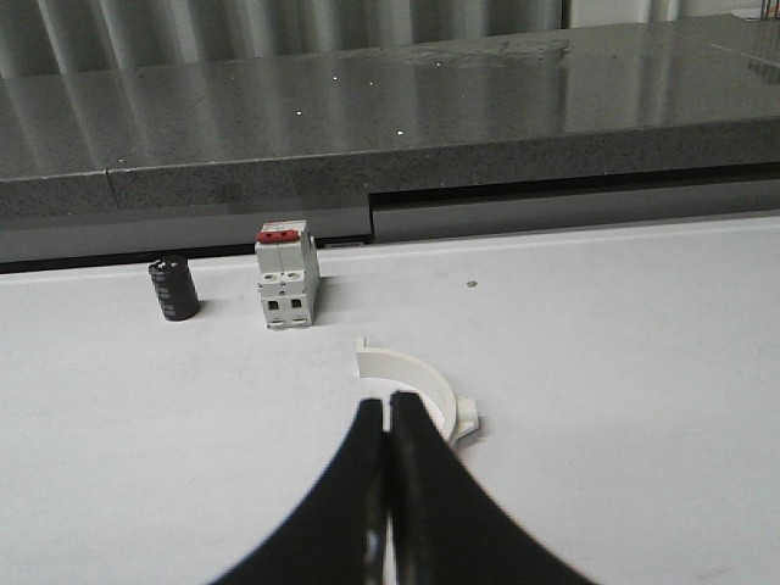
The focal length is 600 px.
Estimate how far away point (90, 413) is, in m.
0.402
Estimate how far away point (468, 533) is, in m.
0.070
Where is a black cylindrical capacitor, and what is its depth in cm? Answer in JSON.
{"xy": [172, 279], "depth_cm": 47.9}
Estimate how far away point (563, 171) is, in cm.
53.6
